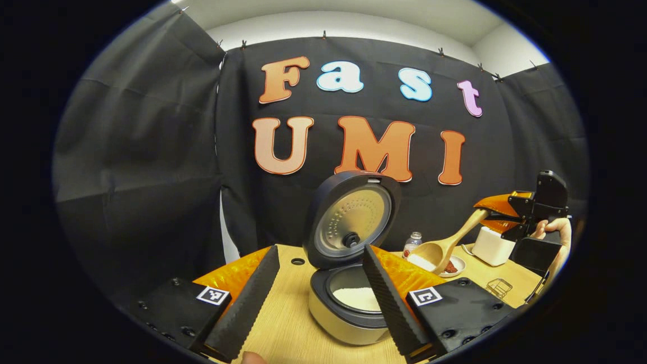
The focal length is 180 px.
Question: Distance of the point at (305, 67) from the lens, in inches?
Answer: Close to 30.1 inches.

Question: Distance of the point at (386, 225) from the lens, in inches?
Answer: Close to 16.3 inches.

Question: Distance of the point at (439, 147) from the lens, in inches?
Answer: Close to 28.8 inches.

Question: Distance of the point at (399, 272) from the lens, in inches?
Answer: Close to 3.8 inches.

Question: Distance of the point at (341, 241) from the lens, in inches?
Answer: Close to 14.8 inches.

Question: Distance of the point at (273, 141) from the lens, in inches?
Answer: Close to 32.8 inches.

Question: Estimate how far from the lens the point at (199, 234) is. Use inches.
Answer: The camera is 27.9 inches from the point at (199, 234).

